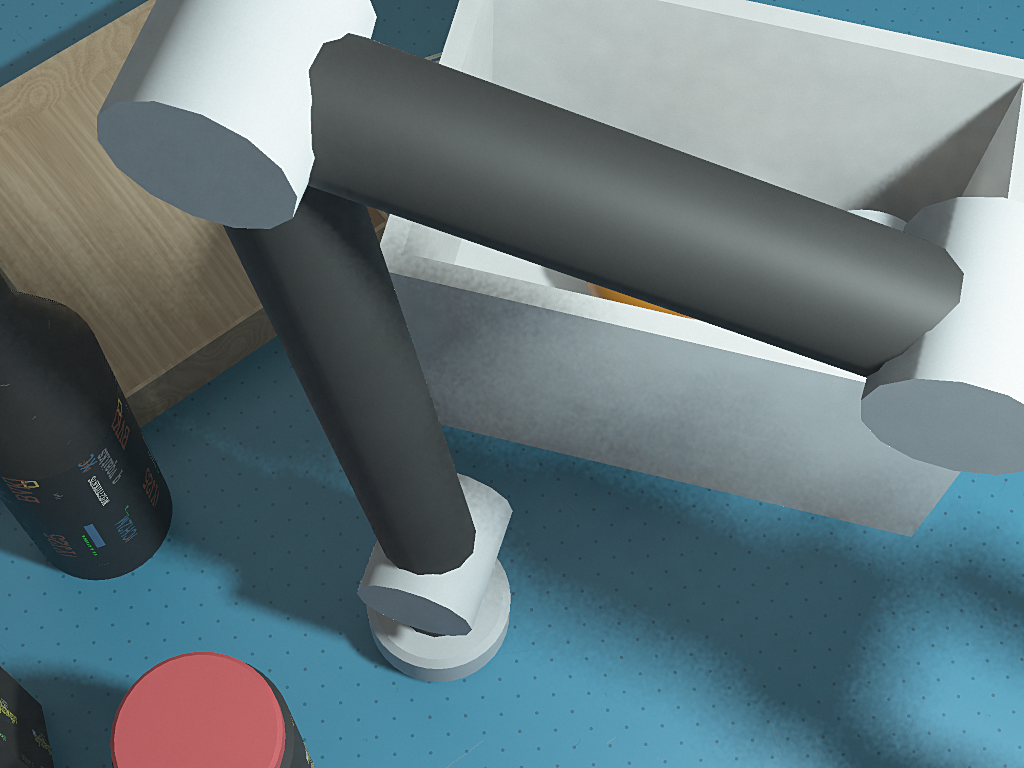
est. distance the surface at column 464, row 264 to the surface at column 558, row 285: 5.7 cm.
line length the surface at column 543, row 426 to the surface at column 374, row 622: 14.2 cm.
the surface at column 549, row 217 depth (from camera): 43.6 cm.
